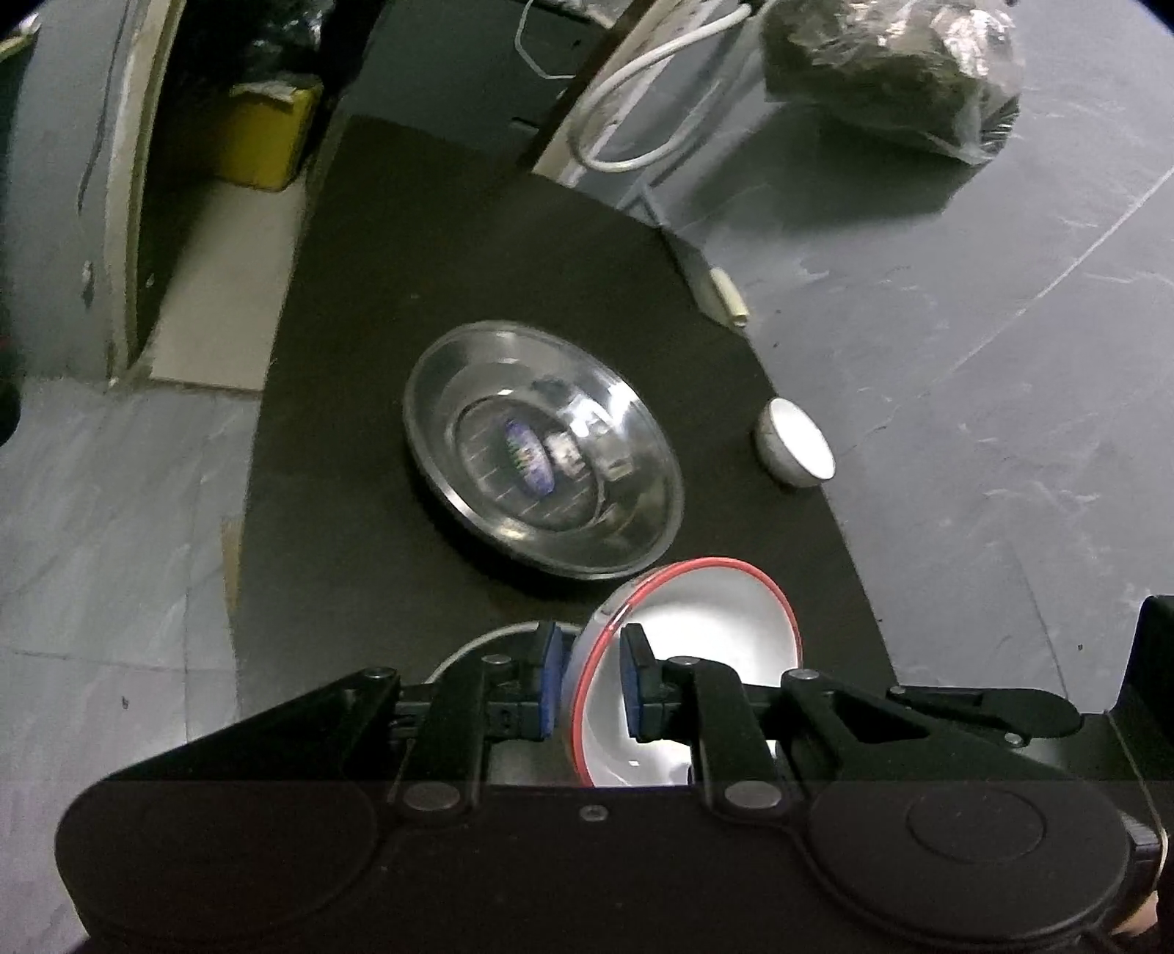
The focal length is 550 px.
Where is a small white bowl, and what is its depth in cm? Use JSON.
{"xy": [795, 452], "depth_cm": 44.5}
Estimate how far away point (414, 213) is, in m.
0.375
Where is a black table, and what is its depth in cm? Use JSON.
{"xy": [412, 309], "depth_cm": 31.9}
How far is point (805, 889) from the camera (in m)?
0.042
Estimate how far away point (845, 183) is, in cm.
49.8
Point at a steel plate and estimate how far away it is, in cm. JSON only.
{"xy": [543, 478], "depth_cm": 29.6}
